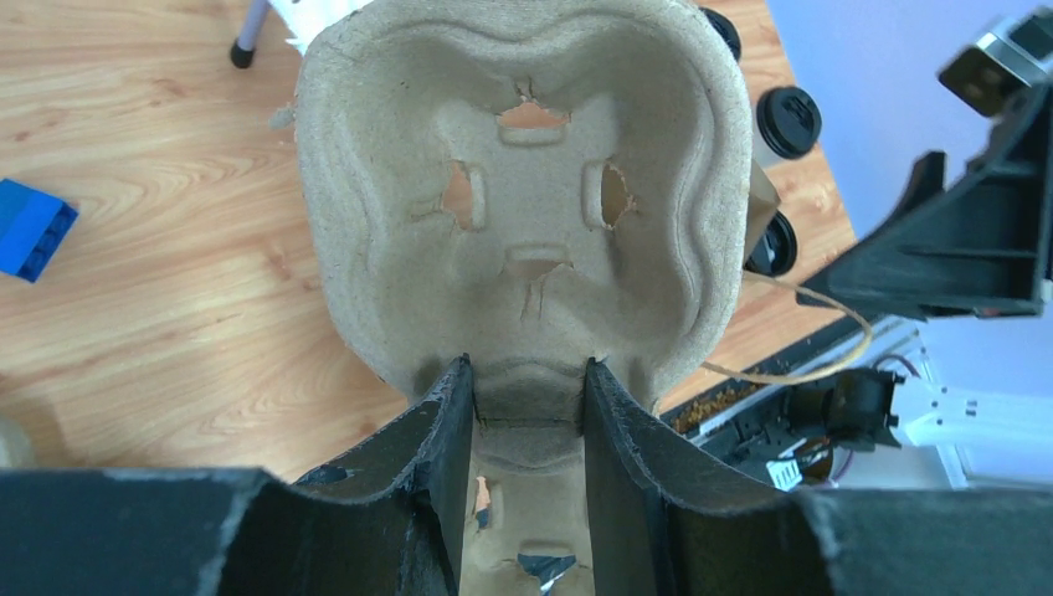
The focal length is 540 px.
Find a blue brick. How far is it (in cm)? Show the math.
Position in the image: (37, 216)
Endpoints: (10, 273), (40, 193)
Size in the image = sqrt((40 - 10)^2 + (273 - 193)^2) = 85 px
Real size: about 6.2 cm
Distance = focal length * real size / size in the image = 540 * 6.2 / 85 = 39.4 cm
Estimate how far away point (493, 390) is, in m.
0.14
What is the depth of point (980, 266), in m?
0.24
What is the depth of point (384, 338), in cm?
13.8
